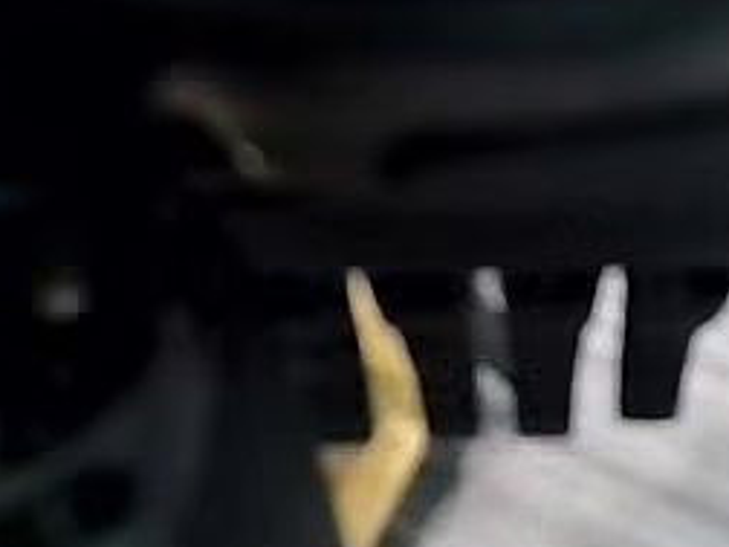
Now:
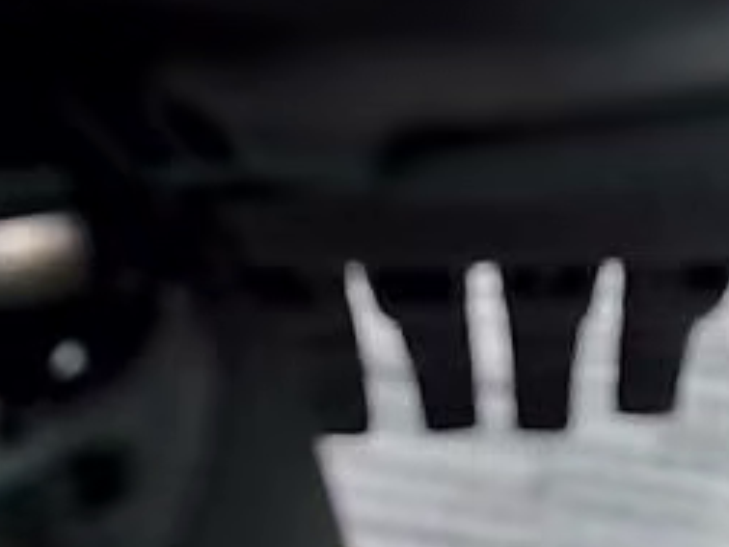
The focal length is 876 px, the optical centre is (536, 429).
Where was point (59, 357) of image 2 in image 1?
on the gripper
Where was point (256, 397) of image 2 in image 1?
on the gripper
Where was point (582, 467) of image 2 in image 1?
out of view
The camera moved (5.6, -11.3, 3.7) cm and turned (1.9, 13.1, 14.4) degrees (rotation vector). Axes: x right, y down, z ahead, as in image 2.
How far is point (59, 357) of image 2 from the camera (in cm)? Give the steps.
Match in image 1: it moves with the camera, so can't triangulate
Estimated depth ≈ 6.2 cm
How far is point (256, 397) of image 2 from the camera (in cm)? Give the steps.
Match in image 1: it moves with the camera, so can't triangulate
Estimated depth ≈ 6.8 cm
